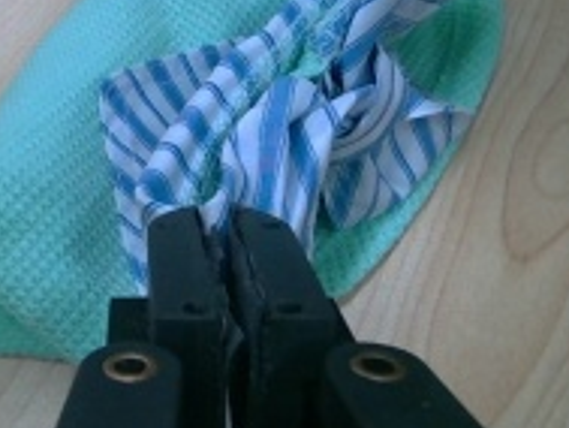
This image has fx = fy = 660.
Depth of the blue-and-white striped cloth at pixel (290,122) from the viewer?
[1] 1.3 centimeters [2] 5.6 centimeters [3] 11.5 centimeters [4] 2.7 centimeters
3
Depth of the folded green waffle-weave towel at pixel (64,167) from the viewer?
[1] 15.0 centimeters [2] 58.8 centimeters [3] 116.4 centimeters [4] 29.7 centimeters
1
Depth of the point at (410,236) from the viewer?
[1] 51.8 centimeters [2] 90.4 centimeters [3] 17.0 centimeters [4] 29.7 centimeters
3
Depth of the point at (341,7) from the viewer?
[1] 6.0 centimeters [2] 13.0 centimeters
2
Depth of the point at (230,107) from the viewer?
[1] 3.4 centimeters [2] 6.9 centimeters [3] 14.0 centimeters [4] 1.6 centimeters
3
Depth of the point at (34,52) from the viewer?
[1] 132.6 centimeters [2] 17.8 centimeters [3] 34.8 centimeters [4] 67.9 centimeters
2
